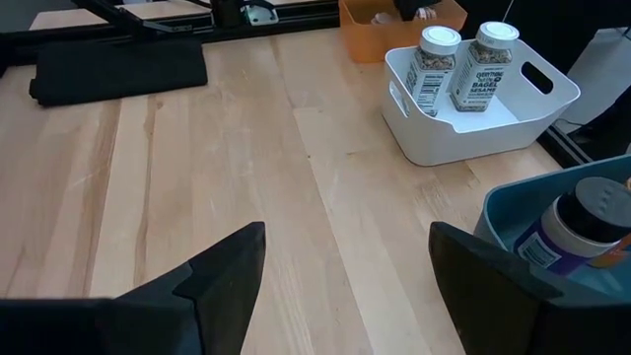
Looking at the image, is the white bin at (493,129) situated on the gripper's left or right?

right

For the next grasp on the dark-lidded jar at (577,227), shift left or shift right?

right

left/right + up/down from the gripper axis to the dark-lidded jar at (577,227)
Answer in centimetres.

right by 17.7cm, down by 5.8cm

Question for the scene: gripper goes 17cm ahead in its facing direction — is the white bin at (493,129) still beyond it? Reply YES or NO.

YES

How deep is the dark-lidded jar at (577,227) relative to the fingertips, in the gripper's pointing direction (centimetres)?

about 10.8cm

